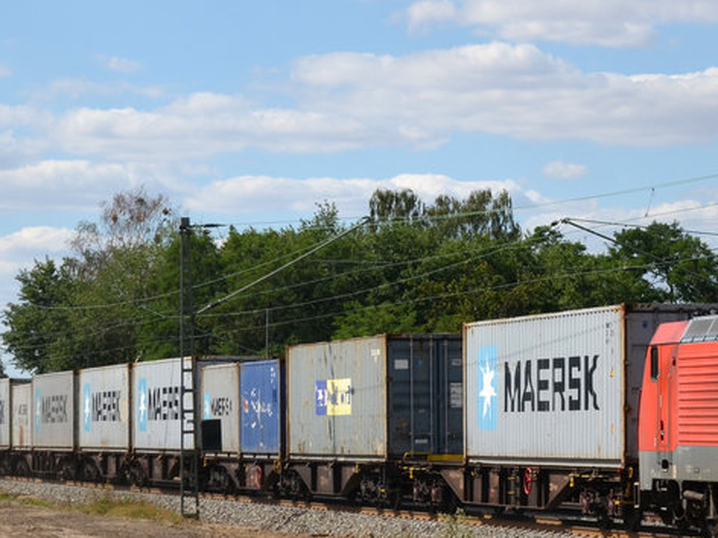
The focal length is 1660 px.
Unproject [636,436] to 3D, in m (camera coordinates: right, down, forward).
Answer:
(4.72, 2.87, 27.92)

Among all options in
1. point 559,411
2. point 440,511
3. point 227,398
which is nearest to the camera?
point 559,411

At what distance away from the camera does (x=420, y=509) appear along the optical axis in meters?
37.4

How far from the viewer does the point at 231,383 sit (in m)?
47.3

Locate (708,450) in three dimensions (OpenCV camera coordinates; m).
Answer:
(5.29, 2.76, 24.73)

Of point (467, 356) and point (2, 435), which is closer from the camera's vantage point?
point (467, 356)

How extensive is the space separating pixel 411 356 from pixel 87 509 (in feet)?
29.8

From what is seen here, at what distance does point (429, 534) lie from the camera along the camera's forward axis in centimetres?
2912

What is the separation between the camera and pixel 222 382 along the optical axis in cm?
4813

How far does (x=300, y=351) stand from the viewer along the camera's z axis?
1652 inches

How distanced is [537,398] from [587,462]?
2.07m

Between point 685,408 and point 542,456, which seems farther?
point 542,456

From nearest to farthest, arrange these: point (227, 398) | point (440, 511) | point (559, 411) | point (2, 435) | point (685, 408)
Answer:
point (685, 408), point (559, 411), point (440, 511), point (227, 398), point (2, 435)

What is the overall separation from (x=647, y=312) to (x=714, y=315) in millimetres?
2768

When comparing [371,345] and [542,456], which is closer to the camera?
[542,456]

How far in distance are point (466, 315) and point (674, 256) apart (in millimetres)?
10432

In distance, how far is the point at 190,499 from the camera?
44.8 meters

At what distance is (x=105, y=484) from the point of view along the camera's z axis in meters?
57.7

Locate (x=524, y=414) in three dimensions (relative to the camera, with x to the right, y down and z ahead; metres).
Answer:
(3.14, 2.78, 31.53)

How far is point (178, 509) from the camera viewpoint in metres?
41.0

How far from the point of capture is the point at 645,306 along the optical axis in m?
28.3

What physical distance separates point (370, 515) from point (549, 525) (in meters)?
4.37

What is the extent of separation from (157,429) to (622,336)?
84.7ft
